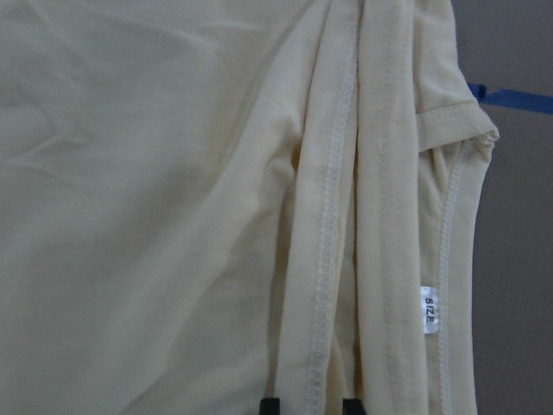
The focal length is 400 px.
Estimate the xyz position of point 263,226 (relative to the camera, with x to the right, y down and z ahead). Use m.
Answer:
(-0.006, 0.009, 0.175)

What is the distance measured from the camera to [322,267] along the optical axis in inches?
6.67

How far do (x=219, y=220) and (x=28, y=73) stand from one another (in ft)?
0.364

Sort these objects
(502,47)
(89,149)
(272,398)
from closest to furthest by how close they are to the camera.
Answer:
(272,398) < (89,149) < (502,47)

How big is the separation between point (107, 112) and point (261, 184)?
3.04 inches

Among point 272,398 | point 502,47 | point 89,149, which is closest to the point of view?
point 272,398

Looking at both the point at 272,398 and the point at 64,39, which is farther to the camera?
the point at 64,39

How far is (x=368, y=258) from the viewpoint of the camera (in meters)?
0.176

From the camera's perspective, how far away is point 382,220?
0.179 metres

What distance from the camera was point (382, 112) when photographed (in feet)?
0.618

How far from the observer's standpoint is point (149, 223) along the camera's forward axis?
0.169 metres

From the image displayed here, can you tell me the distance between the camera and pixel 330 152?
0.183 metres

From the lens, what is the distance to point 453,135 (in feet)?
0.632

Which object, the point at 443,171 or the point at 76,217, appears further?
the point at 443,171

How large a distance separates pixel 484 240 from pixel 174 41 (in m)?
0.177

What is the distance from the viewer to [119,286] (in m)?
0.161

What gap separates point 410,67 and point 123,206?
0.148 metres

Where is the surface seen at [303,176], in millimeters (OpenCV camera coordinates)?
(12, -13, 179)

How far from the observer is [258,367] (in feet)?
0.533

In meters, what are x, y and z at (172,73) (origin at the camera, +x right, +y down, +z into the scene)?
(-0.050, -0.062, 0.188)

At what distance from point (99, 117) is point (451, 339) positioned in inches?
7.34

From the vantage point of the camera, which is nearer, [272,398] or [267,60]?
[272,398]

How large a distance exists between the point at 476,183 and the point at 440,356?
0.274ft
